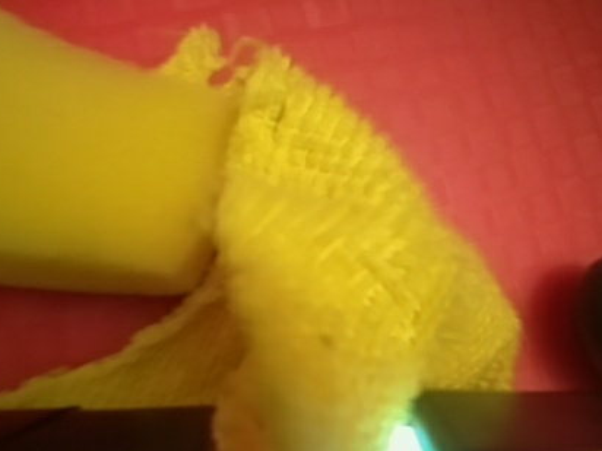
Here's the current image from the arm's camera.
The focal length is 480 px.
Tell me if point (588, 212) is beyond 20 cm from the camera.
No.
Looking at this photo, what's the depth of point (408, 37) in centimeters?
9.8 cm.
From this vantage point, how far off is point (392, 43) in centimeters?
9.7 cm.
Point (498, 8) — depth in centimeters?
10.3 cm.
How far does point (500, 24) lie from the point of view of this shot in centimeters?
10.2 cm.
How far does the camera sit from point (564, 209) in centimeters?
9.8 cm.
